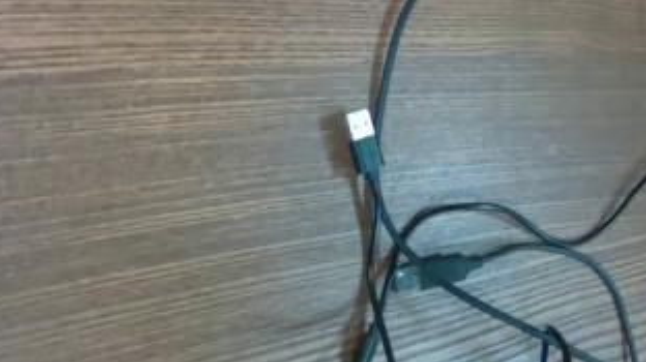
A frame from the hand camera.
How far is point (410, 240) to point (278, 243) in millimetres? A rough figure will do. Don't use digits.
seventy-one millimetres
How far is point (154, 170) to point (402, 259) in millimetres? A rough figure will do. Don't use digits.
one hundred twenty-eight millimetres
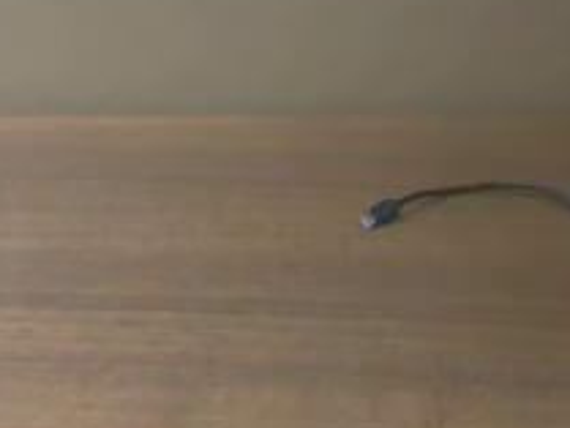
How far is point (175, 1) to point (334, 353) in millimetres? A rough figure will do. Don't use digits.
three hundred seven millimetres
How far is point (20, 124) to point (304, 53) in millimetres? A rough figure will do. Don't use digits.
two hundred nine millimetres
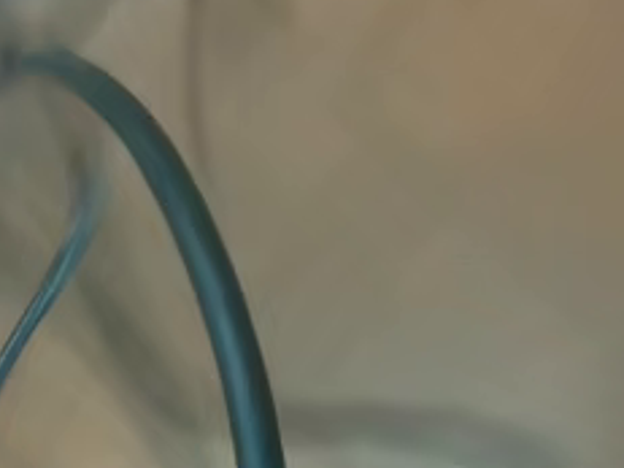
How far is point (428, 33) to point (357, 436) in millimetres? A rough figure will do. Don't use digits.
one hundred twenty millimetres
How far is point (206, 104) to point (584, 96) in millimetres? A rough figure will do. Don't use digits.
one hundred eight millimetres
